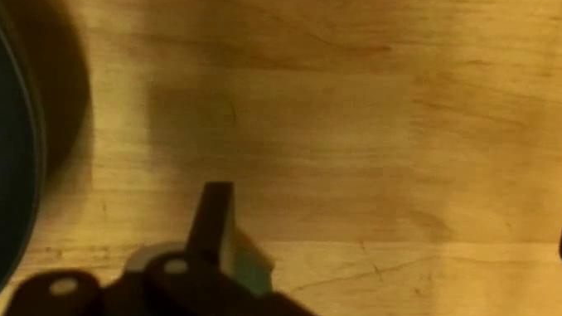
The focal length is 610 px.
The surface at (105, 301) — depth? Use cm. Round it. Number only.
11
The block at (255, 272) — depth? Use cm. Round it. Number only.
27
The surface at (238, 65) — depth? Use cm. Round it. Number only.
24
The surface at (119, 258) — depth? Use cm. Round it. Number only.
27
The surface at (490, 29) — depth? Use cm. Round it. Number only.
24
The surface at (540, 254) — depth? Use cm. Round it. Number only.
28
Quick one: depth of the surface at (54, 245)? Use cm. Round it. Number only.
26
